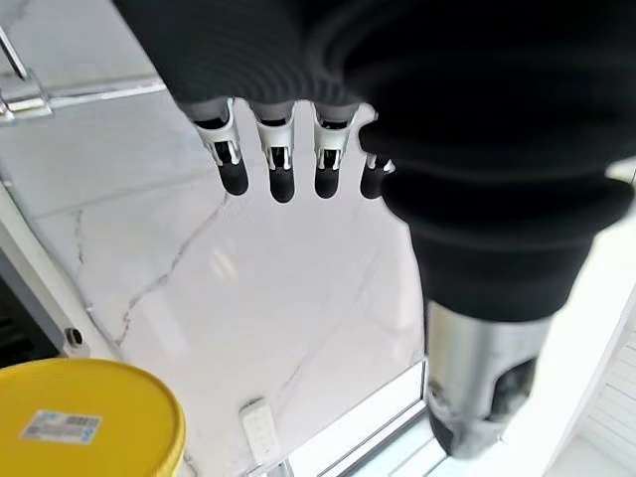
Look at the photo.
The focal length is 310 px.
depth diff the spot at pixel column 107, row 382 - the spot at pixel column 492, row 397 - 0.201 m
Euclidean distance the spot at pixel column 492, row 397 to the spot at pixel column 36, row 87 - 0.432 m
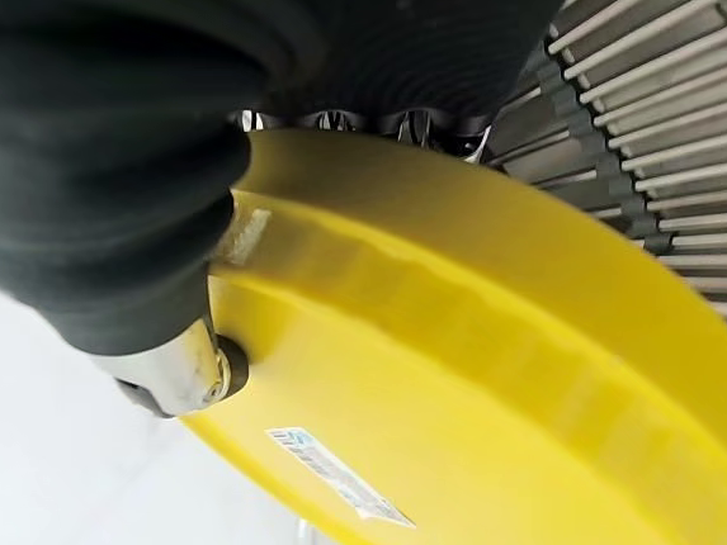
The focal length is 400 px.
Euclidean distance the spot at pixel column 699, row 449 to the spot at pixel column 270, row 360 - 0.099 m
